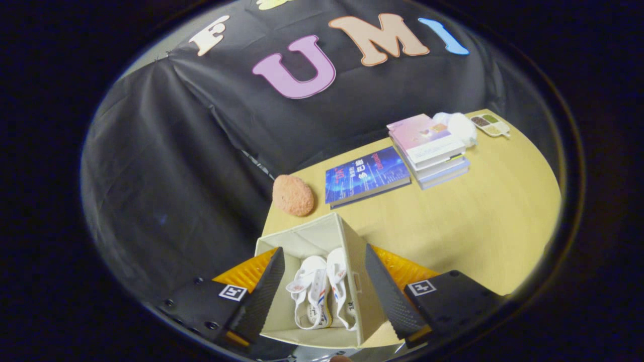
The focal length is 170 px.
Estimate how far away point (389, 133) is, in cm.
53.9
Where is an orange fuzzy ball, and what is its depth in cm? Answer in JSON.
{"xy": [293, 195], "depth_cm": 52.2}
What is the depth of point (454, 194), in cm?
34.2
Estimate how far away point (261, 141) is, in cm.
75.5
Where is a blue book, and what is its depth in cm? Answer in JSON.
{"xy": [366, 176], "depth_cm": 49.4}
